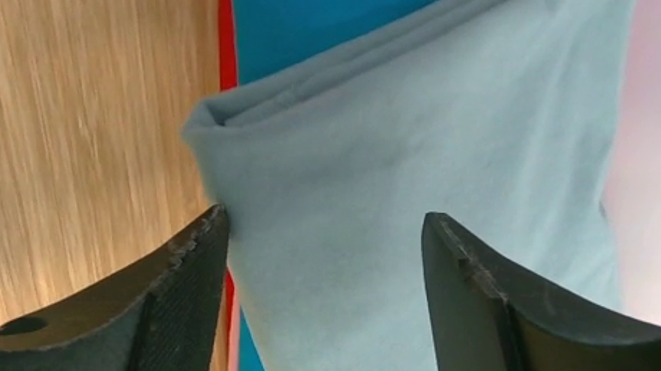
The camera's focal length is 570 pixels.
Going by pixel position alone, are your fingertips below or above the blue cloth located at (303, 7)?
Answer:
Below.
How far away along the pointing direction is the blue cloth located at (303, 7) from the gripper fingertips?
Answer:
Around 2.8 inches.
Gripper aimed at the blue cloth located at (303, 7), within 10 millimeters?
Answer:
No.
